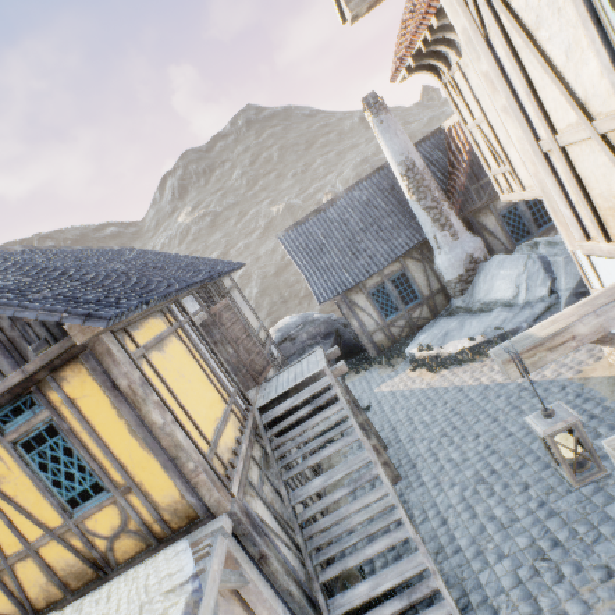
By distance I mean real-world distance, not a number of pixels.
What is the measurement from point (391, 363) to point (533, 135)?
12.4 meters

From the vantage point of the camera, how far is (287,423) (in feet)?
28.2

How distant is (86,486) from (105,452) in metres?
0.59

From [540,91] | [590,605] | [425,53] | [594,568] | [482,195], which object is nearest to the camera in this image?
[540,91]

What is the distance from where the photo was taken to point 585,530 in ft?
20.3

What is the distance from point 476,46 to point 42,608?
8.51 meters

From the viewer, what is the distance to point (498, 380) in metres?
11.0

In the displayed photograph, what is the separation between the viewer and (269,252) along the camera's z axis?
6487 cm

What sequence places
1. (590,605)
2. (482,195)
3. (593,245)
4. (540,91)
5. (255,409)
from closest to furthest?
1. (540,91)
2. (593,245)
3. (590,605)
4. (255,409)
5. (482,195)

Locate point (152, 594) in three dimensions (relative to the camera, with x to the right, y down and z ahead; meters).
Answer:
(-1.73, 3.21, 4.70)

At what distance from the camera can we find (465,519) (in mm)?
7544

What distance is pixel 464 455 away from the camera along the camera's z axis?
912 cm

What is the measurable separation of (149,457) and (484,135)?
7.28 m

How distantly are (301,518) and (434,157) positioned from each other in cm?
1466

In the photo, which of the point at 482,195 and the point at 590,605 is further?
the point at 482,195

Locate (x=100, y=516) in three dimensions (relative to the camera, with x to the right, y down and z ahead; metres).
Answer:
(-2.82, 2.86, 5.77)

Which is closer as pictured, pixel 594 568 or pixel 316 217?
pixel 594 568

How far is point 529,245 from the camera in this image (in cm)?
1449

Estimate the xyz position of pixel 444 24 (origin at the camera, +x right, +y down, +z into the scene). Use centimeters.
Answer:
(187, -388, 648)

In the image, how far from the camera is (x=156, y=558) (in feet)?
17.7

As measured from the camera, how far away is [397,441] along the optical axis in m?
11.0

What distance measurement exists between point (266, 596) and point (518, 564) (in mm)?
3591

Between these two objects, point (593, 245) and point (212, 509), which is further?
point (212, 509)
